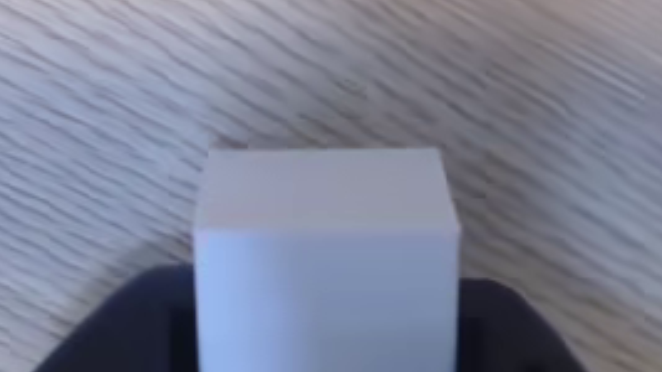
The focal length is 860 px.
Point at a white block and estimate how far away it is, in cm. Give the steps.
Pixel: (328, 306)
Edge pixels: (197, 310), (457, 310)
Size in the image = 457 - 197 = 260 px
Physical size ≈ 3.2 cm
Distance = focal length * physical size / size in the image = 860 * 3.2 / 260 = 10.6 cm
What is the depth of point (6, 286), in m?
0.125
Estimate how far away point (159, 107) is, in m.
0.124
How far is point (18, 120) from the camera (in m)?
0.122
